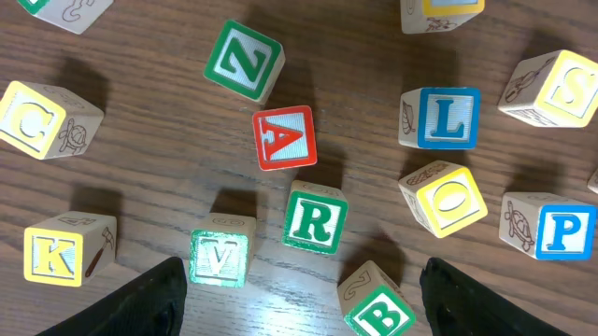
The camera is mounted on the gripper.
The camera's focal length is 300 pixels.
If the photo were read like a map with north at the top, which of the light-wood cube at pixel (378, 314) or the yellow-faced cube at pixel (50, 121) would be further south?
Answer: the light-wood cube
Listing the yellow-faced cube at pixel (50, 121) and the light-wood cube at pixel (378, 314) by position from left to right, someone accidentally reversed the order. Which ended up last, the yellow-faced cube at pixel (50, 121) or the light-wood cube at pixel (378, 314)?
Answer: the yellow-faced cube
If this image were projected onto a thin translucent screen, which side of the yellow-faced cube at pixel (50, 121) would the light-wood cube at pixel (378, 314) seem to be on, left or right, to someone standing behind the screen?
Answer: left
